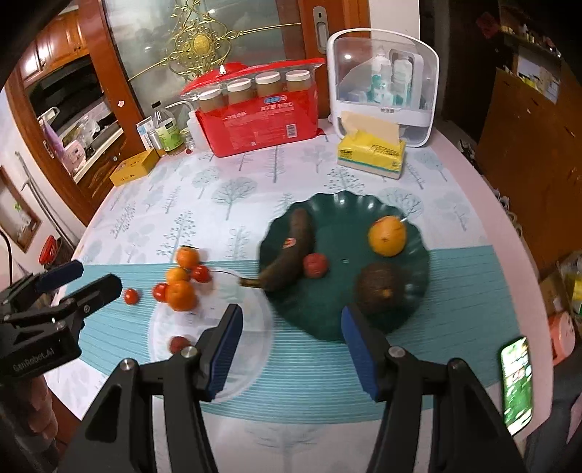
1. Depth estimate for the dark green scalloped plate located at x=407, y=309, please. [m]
0.231
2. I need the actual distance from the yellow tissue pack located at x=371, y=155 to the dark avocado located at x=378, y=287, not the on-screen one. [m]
0.286
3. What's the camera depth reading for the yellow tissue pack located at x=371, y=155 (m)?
0.381
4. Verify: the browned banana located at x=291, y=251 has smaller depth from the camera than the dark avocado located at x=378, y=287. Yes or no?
No
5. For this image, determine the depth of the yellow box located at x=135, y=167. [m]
0.541
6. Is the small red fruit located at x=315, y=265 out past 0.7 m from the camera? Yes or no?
No
